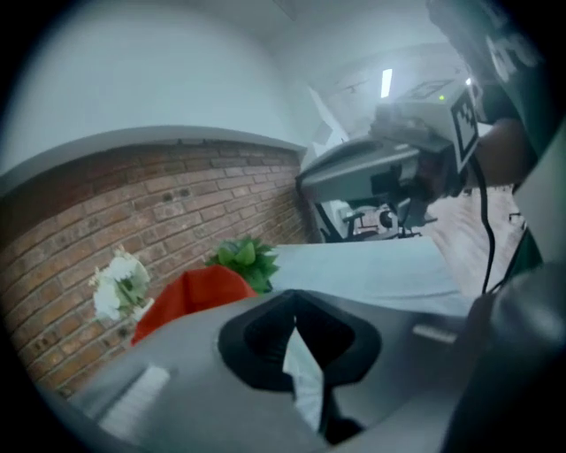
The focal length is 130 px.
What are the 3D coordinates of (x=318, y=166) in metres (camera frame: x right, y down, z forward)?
(0.027, -0.053, 0.114)

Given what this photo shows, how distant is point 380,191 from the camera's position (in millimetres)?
97

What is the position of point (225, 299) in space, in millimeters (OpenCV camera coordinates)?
(-94, 111, 172)

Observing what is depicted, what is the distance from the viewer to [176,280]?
16.5 cm

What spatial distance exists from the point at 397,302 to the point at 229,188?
2.625 ft

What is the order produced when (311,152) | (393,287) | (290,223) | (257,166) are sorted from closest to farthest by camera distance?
(393,287), (257,166), (290,223), (311,152)

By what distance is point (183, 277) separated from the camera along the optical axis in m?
0.171

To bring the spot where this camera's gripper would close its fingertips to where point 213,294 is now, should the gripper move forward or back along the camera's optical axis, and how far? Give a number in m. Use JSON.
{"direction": "forward", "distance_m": 0.069}

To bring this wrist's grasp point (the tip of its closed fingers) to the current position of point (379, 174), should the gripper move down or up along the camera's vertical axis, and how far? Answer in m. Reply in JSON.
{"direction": "up", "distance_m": 0.093}

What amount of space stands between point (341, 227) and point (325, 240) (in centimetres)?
35.6

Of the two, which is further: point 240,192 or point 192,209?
point 240,192

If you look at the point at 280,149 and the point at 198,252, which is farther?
the point at 280,149

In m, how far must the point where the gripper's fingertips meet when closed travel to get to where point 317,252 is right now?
0.550

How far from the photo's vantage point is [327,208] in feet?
4.365

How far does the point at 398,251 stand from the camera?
41.4 centimetres

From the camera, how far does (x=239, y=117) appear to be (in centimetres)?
55.9

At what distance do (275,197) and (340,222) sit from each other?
0.831 metres

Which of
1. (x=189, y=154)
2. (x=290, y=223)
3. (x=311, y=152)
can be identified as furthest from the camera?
(x=311, y=152)

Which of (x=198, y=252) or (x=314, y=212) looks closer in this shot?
(x=198, y=252)

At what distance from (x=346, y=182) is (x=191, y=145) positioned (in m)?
0.721

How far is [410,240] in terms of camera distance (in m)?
0.438

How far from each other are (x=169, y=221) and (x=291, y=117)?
126.2cm

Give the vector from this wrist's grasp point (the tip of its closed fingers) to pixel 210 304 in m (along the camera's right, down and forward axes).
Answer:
(-0.131, 0.074, 0.065)

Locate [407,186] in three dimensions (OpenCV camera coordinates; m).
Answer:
(0.108, -0.035, 0.095)

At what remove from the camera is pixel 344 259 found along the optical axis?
50.6cm

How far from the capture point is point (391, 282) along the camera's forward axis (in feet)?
1.013

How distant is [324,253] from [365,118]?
17.844 ft
